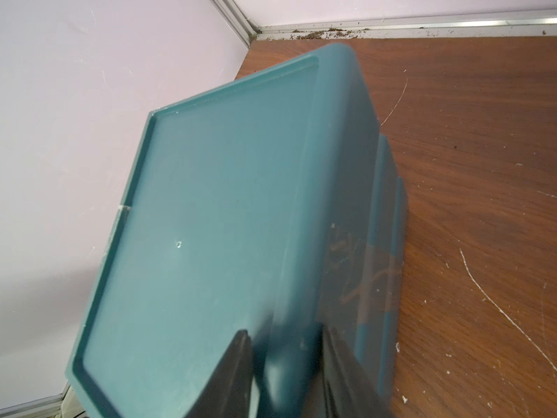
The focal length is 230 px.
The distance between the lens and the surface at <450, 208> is 26.7 centimeters.
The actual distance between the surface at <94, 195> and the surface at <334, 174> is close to 56.9 centimeters.
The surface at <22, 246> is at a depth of 43.9 centimeters.
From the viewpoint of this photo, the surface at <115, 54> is 43.7 centimeters away.
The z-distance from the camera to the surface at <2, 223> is 41.1 centimeters.
